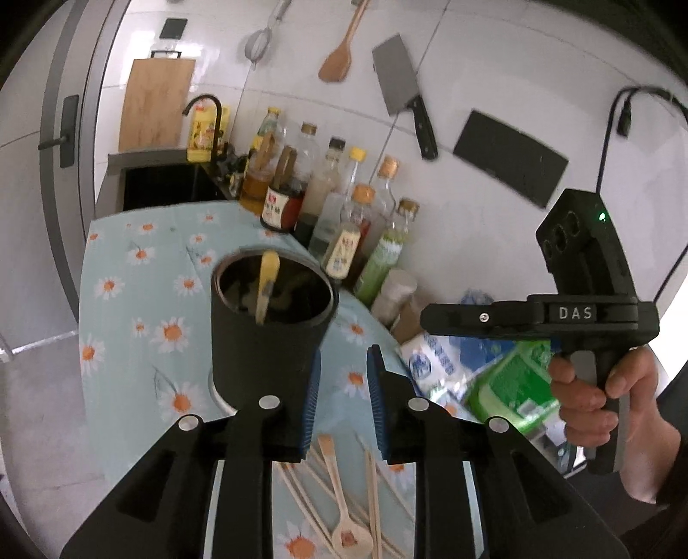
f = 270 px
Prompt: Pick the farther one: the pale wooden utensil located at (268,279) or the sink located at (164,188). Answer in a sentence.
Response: The sink is the more distant one.

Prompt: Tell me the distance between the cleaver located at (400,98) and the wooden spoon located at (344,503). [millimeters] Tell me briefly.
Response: Just about 608 millimetres.

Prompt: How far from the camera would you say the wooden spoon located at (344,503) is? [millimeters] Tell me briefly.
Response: Roughly 211 millimetres.

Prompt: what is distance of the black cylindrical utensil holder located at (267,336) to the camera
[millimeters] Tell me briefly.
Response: 175 millimetres, roughly.

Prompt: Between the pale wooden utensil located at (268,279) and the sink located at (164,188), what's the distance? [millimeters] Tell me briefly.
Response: Roughly 905 millimetres.

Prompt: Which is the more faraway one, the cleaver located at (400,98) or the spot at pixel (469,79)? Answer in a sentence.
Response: The cleaver located at (400,98) is more distant.

